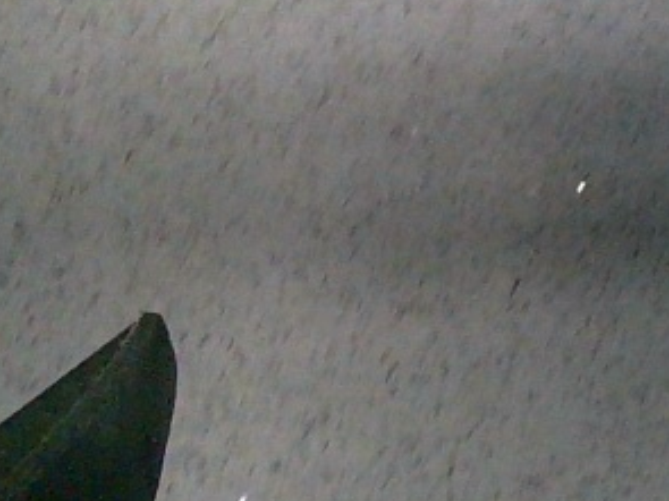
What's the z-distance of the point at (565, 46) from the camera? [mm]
329
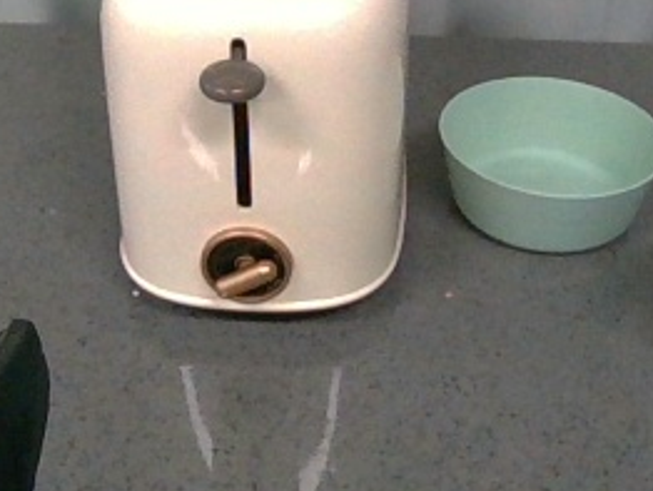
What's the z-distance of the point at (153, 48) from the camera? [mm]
381
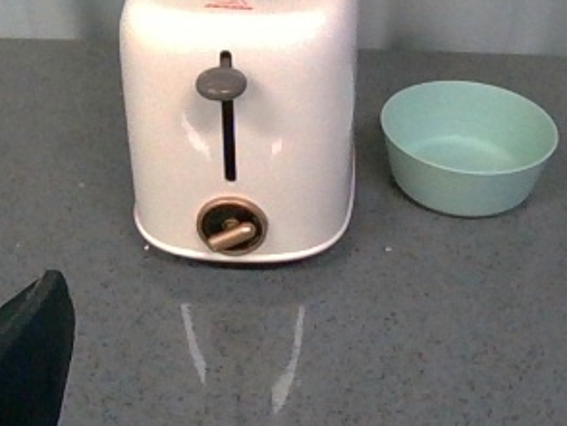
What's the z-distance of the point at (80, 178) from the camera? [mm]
546
